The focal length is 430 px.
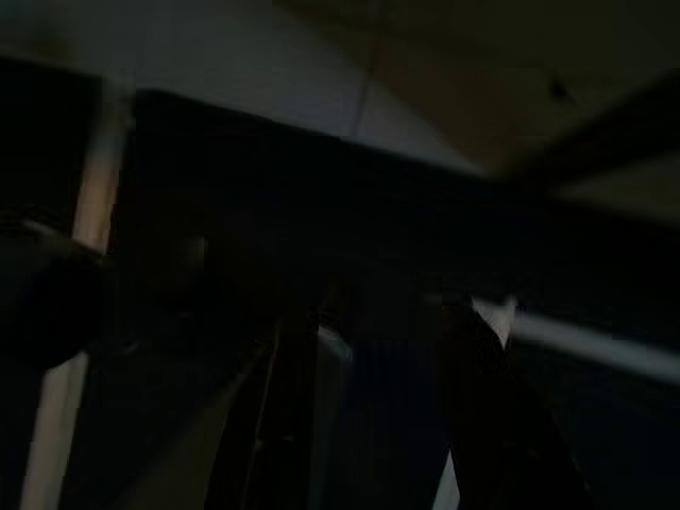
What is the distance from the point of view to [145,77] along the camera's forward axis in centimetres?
68.3

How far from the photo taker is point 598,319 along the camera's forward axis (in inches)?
25.74

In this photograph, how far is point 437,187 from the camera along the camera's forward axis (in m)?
0.66

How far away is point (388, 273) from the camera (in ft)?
2.20

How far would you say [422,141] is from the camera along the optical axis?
66.6 centimetres

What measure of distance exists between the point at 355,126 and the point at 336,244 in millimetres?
187

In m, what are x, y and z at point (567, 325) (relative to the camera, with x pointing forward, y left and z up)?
(0.657, -0.351, -0.119)

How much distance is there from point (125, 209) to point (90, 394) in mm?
315

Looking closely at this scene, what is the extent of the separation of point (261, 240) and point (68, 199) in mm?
326

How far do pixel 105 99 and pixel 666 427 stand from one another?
101.8 centimetres

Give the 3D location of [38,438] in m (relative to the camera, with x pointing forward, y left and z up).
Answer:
(0.717, 0.507, -0.320)

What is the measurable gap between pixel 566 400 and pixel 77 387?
2.605 feet

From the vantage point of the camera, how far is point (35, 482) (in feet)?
2.37

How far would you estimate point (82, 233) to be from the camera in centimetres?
69.6

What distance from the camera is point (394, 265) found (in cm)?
67.0

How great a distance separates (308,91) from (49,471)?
2.510ft

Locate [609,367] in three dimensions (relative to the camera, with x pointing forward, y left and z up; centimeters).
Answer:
(65.5, -41.5, -18.3)

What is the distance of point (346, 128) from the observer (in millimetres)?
671
